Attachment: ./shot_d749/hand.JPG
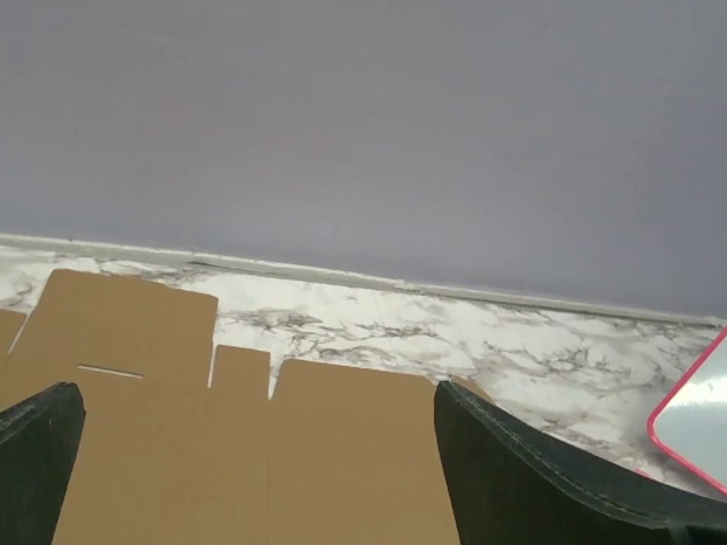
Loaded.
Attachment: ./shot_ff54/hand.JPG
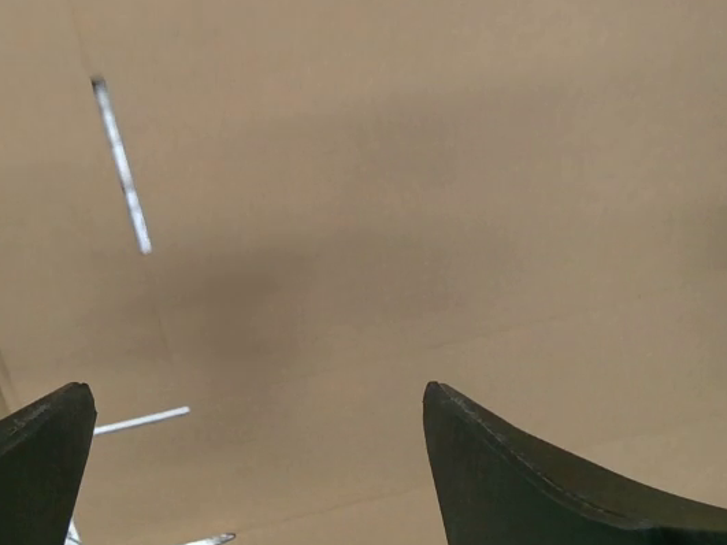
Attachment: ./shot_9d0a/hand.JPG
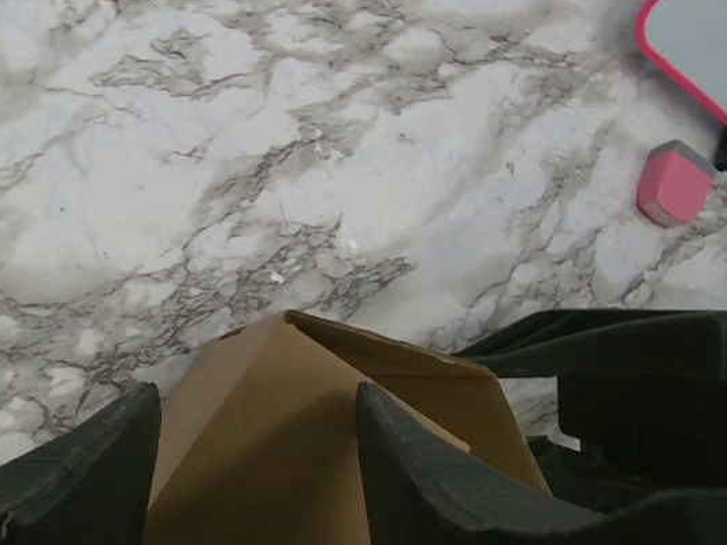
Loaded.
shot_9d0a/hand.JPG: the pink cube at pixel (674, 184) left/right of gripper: right
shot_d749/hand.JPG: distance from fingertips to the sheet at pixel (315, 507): 364 mm
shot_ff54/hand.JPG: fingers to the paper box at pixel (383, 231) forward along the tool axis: 81 mm
